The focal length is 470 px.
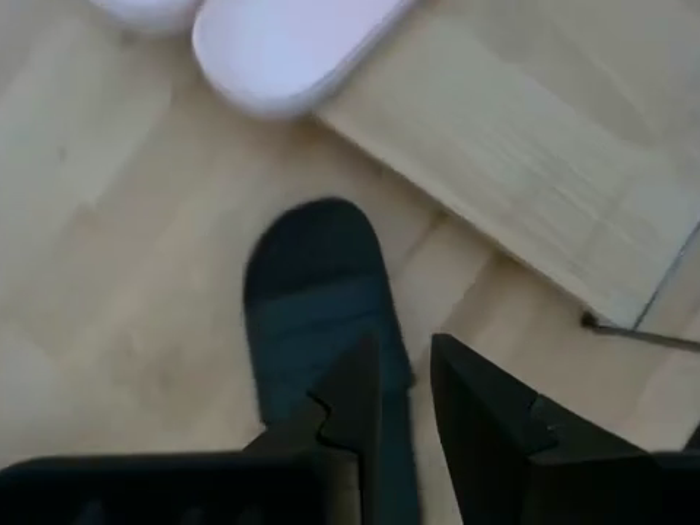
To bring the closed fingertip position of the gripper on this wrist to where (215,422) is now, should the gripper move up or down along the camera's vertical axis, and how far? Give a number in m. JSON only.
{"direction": "down", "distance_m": 0.083}

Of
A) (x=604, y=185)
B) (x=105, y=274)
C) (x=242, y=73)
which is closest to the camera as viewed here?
(x=242, y=73)

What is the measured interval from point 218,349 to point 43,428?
0.120 m

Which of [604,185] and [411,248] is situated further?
[411,248]

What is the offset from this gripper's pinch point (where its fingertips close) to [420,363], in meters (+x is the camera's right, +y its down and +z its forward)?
(0.034, 0.047, 0.200)

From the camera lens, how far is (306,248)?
28.5cm

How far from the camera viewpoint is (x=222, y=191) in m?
0.315

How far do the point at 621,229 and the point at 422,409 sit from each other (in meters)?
0.165

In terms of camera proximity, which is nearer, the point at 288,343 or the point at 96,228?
the point at 288,343

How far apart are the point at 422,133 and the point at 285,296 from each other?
0.403 ft

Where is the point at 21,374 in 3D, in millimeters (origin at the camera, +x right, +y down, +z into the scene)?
(-209, 71, 302)

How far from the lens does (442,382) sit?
92 mm

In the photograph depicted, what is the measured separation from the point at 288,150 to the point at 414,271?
4.63 inches

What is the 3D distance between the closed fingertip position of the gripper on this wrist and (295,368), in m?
0.149

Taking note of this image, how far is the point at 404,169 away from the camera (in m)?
0.274

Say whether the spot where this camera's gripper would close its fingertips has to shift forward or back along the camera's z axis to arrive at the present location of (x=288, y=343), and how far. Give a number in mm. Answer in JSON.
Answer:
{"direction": "forward", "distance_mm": 142}

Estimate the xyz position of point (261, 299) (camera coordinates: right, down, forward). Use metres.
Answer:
(-0.049, 0.021, 0.267)

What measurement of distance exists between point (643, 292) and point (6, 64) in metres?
0.426

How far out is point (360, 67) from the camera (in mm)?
276

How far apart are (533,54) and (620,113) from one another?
6.3 centimetres

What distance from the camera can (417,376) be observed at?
308 mm

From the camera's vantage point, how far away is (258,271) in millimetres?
284

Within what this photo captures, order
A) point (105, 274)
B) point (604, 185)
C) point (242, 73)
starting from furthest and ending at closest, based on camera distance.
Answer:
point (105, 274), point (604, 185), point (242, 73)

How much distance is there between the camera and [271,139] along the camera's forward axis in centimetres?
31.9

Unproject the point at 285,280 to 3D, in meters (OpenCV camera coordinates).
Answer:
(-0.038, 0.011, 0.278)

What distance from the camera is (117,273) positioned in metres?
0.308

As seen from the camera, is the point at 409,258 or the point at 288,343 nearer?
the point at 288,343
